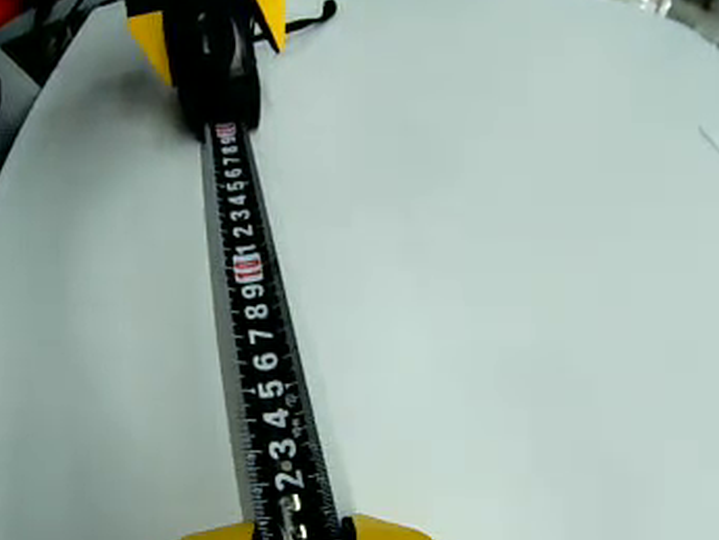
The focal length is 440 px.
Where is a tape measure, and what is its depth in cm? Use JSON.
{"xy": [294, 518], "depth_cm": 11.6}
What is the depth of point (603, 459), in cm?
13.1
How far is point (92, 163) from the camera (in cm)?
23.1
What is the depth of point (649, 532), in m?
0.112
